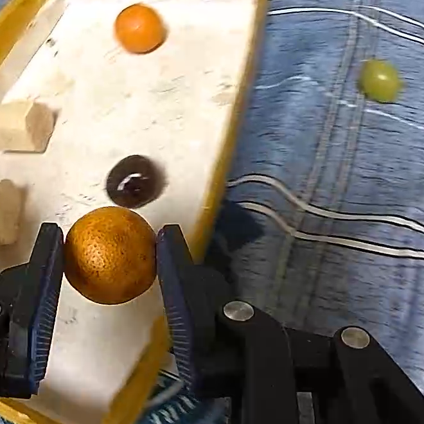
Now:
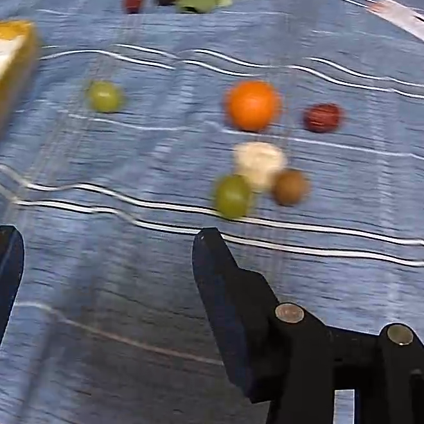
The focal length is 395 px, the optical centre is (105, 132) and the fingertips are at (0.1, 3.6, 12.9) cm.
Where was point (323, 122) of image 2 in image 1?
out of view
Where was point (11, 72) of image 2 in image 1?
[256, 31]
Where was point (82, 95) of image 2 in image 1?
[345, 73]
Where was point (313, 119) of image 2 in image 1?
out of view
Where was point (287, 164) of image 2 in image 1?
out of view
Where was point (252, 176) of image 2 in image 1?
out of view
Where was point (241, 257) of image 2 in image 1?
out of view
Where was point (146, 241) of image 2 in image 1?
out of view
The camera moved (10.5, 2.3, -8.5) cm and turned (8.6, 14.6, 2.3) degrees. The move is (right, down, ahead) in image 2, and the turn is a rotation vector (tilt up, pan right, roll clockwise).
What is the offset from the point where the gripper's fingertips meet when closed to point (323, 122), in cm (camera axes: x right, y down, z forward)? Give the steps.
Same point in image 1: out of view, so can't triangulate
Estimated depth ≈ 24.1 cm
Right of the camera ≈ 14.9 cm
Down from the camera ≈ -0.7 cm
Offset = (right, down, depth) - fingertips = (14.9, -0.7, 24.1) - (0.1, 3.6, 12.9) = (14.8, -4.3, 11.2) cm
Between the fingers? no
